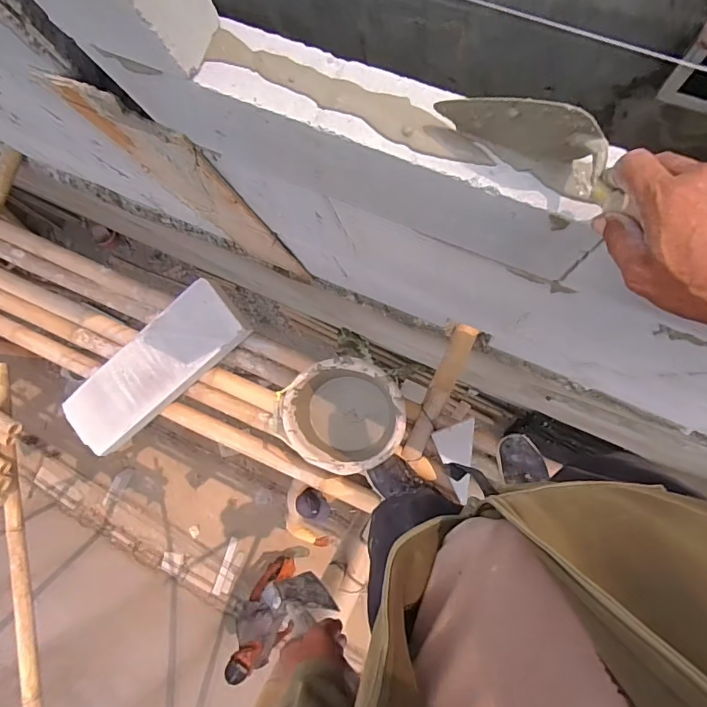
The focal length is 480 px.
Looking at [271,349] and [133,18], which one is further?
[271,349]

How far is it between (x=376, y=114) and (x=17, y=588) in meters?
1.842

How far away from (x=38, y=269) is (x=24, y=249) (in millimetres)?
80

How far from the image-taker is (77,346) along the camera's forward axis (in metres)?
1.564

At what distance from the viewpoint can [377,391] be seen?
1275 mm

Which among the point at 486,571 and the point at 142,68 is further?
the point at 142,68

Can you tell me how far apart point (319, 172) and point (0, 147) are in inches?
66.95

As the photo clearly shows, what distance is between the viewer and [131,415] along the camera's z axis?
1.395 meters

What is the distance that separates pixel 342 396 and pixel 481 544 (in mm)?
959

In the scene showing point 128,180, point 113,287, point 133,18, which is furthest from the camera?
point 113,287

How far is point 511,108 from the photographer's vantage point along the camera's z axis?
1.254 ft

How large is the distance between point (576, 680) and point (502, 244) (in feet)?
1.496

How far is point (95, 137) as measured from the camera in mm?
981

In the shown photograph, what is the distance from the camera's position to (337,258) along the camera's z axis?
1086mm

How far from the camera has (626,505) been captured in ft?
0.973

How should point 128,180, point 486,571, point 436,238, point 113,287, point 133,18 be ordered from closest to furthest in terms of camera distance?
point 486,571, point 133,18, point 436,238, point 128,180, point 113,287

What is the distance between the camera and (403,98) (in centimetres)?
46.3

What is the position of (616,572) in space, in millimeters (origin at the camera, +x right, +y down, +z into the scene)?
(130, 109, 238)

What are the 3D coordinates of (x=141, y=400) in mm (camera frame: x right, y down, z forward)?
(-616, 138, 1406)

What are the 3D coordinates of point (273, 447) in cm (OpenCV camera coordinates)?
(-23.5, 27.7, 142.0)

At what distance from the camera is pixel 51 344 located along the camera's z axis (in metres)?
1.577

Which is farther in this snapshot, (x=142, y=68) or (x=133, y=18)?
(x=142, y=68)

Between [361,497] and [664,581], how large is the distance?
1.179 m
